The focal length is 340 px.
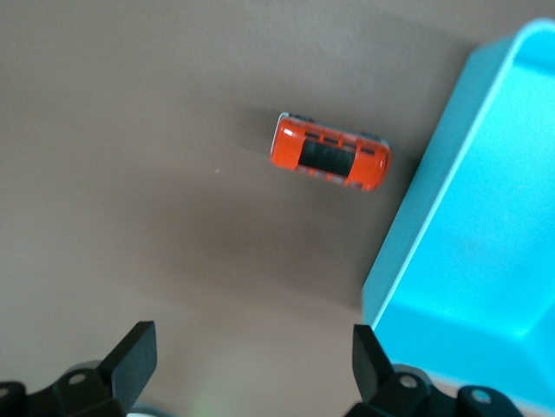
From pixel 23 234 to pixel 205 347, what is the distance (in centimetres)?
30.7

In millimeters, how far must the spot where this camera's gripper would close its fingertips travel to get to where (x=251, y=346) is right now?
365

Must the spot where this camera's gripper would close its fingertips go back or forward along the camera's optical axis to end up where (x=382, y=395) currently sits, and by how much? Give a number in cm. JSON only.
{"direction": "back", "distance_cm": 6.5}

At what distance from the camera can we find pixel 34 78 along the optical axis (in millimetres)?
380

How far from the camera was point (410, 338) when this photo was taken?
15.11 inches

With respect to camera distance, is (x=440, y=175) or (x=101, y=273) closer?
(x=440, y=175)

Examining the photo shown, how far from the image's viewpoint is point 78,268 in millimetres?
482

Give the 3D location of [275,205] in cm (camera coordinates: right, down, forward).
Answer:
(-0.5, -0.5, 40.4)

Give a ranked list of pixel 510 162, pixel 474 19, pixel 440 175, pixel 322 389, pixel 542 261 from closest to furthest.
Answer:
pixel 440 175 → pixel 474 19 → pixel 510 162 → pixel 542 261 → pixel 322 389

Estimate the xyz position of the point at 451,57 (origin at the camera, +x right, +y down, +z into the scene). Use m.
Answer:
(0.165, -0.146, 0.319)

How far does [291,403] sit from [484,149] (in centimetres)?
46.2

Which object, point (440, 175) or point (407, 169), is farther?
point (407, 169)

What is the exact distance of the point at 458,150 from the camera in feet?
0.861

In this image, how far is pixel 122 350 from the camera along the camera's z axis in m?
0.123

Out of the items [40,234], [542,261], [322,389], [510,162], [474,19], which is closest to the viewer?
[474,19]

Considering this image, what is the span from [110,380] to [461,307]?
0.430 m

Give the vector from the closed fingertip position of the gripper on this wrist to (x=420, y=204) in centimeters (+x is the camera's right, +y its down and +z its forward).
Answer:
(14.2, -6.5, 15.0)

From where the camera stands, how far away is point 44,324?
0.538 m

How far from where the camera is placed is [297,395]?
0.528m

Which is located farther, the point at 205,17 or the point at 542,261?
the point at 542,261

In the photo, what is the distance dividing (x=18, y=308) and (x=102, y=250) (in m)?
0.211

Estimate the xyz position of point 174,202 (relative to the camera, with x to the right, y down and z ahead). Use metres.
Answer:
(-0.131, -0.009, 0.420)

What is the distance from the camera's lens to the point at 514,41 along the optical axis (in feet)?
0.748

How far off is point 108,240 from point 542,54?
514mm

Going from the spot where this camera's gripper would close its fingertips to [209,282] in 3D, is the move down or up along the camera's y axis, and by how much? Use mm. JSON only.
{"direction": "down", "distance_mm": 40}

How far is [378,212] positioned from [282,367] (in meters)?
0.287

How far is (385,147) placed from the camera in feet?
1.069
